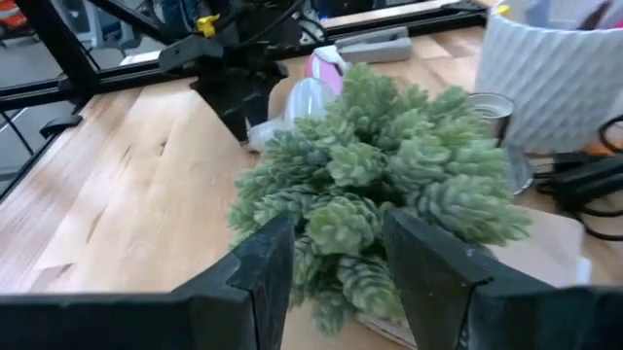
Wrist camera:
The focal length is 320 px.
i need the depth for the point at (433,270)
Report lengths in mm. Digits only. 73
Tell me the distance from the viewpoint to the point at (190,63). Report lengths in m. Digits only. 0.284
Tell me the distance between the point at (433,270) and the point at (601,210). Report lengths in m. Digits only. 0.275
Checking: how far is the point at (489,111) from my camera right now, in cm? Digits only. 26.0
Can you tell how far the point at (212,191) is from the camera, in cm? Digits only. 33.7
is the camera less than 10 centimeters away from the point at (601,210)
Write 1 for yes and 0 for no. 0
